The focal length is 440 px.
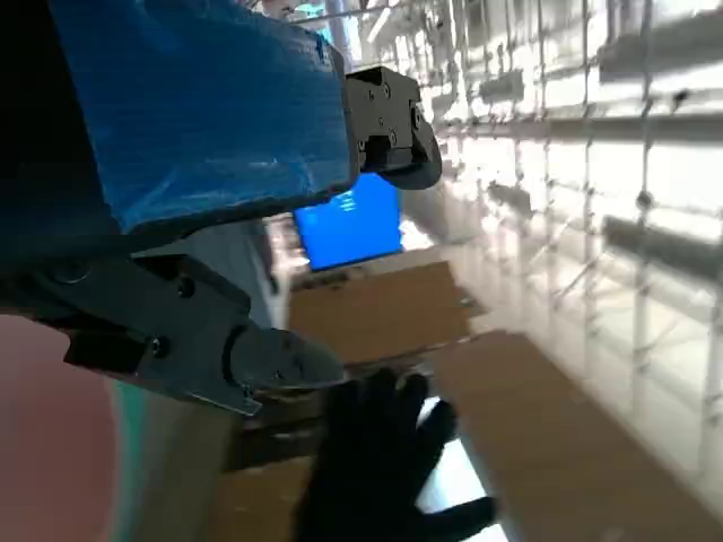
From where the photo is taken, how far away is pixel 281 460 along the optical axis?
254.8cm

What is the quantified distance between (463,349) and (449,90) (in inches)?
112.60

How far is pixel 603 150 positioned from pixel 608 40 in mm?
672

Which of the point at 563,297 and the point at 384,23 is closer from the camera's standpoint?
the point at 563,297

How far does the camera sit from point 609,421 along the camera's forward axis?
2414 mm

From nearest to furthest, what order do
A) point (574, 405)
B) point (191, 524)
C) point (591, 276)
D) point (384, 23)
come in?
point (191, 524)
point (574, 405)
point (591, 276)
point (384, 23)

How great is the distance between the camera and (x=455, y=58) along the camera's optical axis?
4461 millimetres

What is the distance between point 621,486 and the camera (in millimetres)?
2044

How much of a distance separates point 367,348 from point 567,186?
196.2 centimetres

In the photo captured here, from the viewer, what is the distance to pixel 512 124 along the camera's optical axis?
3873 millimetres

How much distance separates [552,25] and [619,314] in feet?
6.868

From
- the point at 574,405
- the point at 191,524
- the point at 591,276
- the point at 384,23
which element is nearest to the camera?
the point at 191,524

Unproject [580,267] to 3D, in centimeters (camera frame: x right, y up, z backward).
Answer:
(168.0, 5.2, -336.5)

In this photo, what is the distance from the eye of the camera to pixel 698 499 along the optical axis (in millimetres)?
1943

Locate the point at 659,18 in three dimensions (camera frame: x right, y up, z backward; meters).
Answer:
(1.546, 1.320, -2.270)

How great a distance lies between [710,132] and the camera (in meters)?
2.104

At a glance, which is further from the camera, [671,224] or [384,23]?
[384,23]

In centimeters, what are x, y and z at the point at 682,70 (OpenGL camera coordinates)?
(160.9, 101.4, -218.7)

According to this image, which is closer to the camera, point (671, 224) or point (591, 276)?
point (671, 224)

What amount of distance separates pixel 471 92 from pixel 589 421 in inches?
127.35

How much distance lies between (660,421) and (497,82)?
296.4 cm

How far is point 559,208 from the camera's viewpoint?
3.494 m

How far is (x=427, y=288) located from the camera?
3.748 metres
